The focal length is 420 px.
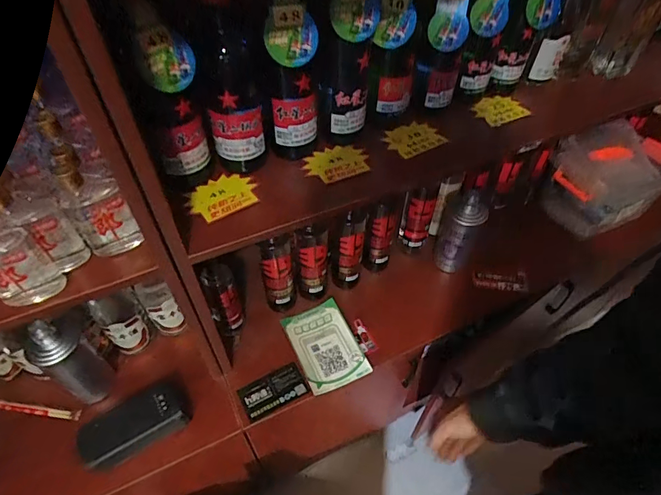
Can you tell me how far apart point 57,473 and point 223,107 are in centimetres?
64.5

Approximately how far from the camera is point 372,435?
1270mm

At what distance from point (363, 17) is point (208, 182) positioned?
30.4cm

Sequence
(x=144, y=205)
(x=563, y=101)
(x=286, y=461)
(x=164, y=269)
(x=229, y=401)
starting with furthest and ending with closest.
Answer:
(x=286, y=461)
(x=563, y=101)
(x=229, y=401)
(x=164, y=269)
(x=144, y=205)

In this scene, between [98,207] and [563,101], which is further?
[563,101]

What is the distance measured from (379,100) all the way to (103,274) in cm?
47.1

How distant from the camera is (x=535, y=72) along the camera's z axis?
0.76 metres

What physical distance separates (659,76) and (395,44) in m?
0.70

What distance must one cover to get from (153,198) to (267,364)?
447 mm

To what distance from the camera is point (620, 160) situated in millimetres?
940

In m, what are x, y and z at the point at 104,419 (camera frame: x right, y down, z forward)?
(-0.360, 0.275, 0.674)

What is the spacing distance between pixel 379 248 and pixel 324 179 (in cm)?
29.1

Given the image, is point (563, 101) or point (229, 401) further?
point (563, 101)

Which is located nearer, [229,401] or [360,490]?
[229,401]

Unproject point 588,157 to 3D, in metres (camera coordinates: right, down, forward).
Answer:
(0.574, -0.201, 0.941)

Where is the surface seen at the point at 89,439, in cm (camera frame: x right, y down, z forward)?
(-37.7, 30.0, 66.1)

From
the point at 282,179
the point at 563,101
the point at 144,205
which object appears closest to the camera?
the point at 144,205

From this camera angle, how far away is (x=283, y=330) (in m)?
0.84

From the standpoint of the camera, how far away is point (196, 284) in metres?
0.58

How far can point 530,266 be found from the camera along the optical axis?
105.0 centimetres

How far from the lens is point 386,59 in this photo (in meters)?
0.62

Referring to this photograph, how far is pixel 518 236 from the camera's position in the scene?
3.379 feet

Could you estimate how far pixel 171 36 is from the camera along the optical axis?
1.531 ft
